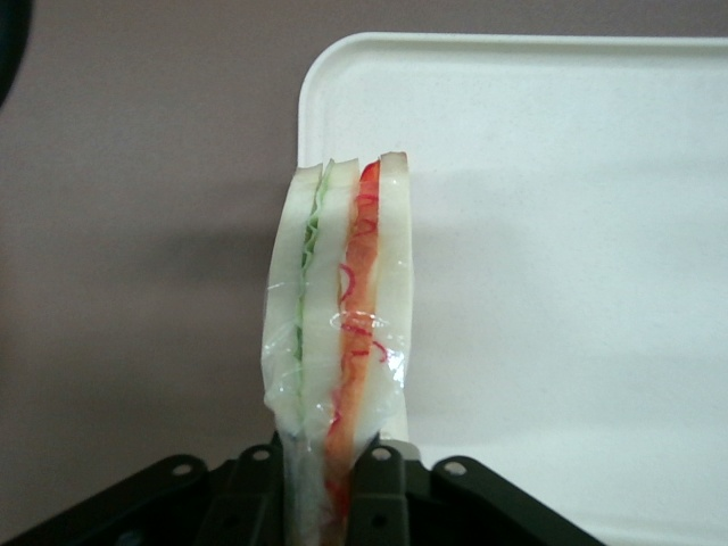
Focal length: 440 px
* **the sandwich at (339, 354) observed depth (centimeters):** 12.4
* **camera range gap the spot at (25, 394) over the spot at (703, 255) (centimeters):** 6.6
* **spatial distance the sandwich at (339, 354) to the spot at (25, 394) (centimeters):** 26.6
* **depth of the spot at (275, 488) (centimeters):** 10.5
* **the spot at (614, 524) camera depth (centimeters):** 25.1
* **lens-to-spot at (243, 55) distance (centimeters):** 21.9
